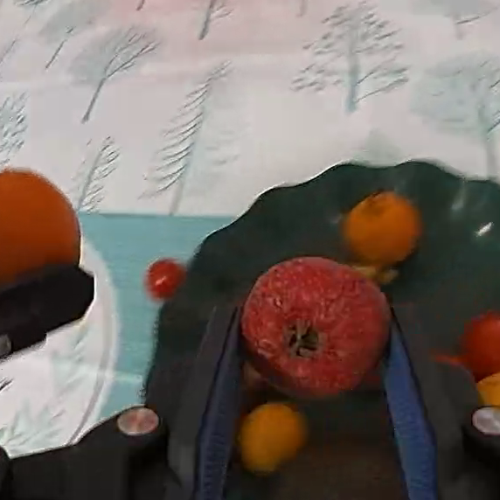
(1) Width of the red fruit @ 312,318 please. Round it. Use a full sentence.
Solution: To grasp the red fruit @ 312,318, the gripper must open about 3cm.
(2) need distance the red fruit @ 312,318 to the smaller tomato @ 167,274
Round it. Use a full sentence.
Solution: Measured in 3D, the distance from the red fruit @ 312,318 to the smaller tomato @ 167,274 is 21cm.
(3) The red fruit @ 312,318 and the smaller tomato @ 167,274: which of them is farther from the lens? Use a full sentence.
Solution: Between the smaller tomato @ 167,274 and the red fruit @ 312,318, the one that lies farther from the camera is the smaller tomato.
